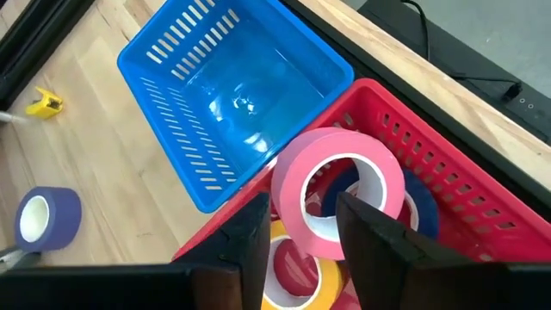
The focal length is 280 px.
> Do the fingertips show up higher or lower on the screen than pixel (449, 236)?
Higher.
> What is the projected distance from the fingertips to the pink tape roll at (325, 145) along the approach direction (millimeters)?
20 mm.
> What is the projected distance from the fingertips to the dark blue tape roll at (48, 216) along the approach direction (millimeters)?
127 mm.
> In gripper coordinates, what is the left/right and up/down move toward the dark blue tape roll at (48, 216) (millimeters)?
Left 232 mm, down 91 mm.
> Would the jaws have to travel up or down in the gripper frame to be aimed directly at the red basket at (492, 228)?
Down.
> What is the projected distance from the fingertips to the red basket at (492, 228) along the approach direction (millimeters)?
13 mm.
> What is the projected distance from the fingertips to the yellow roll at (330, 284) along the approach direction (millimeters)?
23 mm.
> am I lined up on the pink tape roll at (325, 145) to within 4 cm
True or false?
True.
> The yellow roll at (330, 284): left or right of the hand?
Right.
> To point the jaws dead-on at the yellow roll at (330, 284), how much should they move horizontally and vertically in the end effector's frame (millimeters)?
Right 17 mm, down 66 mm.
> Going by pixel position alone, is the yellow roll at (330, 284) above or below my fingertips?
Below.
